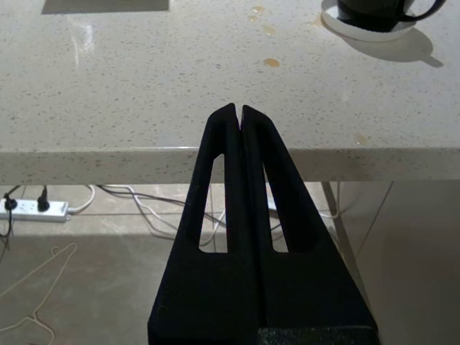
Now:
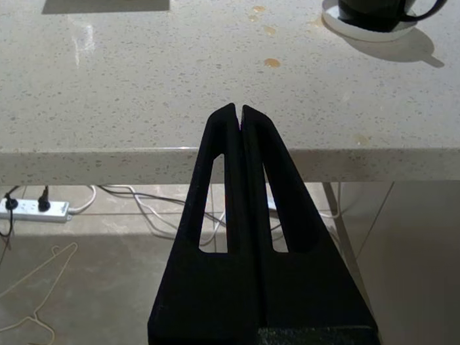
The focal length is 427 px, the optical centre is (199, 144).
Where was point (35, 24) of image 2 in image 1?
[34, 24]
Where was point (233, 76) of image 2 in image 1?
[232, 76]
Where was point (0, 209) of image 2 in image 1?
[0, 209]
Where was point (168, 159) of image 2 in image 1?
[168, 159]
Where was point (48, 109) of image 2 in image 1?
[48, 108]
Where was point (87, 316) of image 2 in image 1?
[86, 316]
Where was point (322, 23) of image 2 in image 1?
[321, 24]
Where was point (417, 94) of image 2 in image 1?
[415, 94]
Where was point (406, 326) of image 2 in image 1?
[405, 325]
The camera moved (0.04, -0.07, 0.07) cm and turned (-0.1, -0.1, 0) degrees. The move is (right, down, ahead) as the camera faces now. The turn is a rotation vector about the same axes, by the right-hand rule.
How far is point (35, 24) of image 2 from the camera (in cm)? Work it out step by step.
Match in image 1: (34, 24)
Lens distortion: small
With the camera's turn undone = (34, 24) rotated by (0.1, 0.1, 0) degrees = (35, 23)
Parallax in y = 23 - 24 = -1 px, too small to triangulate
Depth by eye ~ 47.3 cm
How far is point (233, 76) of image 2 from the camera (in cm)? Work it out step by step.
Match in image 1: (232, 76)
Lens distortion: small
With the camera's turn undone = (232, 76) rotated by (0.1, 0.1, 0) degrees = (233, 75)
Parallax in y = 75 - 76 = -1 px, too small to triangulate
Depth by eye ~ 40.8 cm
